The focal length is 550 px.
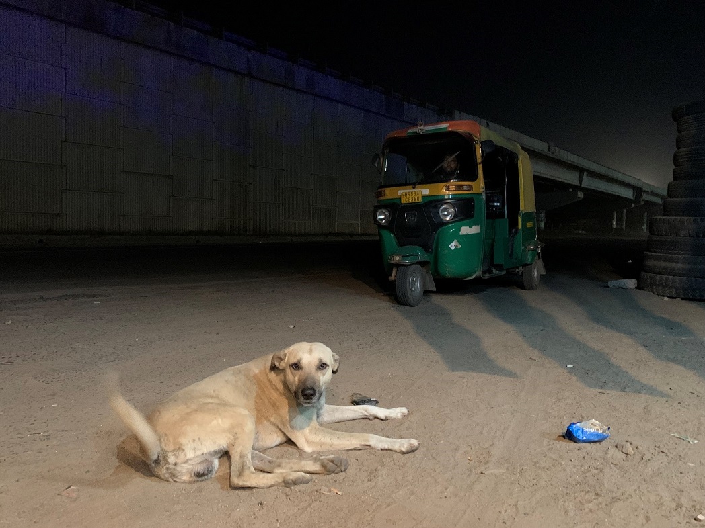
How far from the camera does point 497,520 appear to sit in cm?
283

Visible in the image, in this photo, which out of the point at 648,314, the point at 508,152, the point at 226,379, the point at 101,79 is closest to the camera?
the point at 226,379

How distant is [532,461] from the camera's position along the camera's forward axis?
11.5ft

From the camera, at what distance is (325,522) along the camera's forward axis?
281 cm

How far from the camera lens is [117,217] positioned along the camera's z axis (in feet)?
76.7

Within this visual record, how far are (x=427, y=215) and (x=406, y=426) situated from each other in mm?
5711

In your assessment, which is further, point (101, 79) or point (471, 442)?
point (101, 79)

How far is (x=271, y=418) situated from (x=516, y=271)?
29.4 ft

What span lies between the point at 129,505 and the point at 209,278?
29.6ft

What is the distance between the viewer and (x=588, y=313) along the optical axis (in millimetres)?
8992

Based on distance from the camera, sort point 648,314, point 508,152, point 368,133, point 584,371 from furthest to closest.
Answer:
point 368,133 → point 508,152 → point 648,314 → point 584,371

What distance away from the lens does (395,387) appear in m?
5.02

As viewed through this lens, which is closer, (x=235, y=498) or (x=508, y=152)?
(x=235, y=498)

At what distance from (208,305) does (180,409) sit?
5.46 meters

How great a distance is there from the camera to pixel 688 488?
3.13 metres

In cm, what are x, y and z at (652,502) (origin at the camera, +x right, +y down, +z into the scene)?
(163, 130, 299)

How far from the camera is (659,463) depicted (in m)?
3.46

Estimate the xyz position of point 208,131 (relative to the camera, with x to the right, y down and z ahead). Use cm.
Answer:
(-712, -656, 2716)

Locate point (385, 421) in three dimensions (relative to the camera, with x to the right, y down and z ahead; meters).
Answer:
(0.25, 1.20, 4.20)

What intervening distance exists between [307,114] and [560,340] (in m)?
28.2

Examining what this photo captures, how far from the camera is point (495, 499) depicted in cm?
303

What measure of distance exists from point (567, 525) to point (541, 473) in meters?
0.56

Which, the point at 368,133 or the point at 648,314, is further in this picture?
the point at 368,133
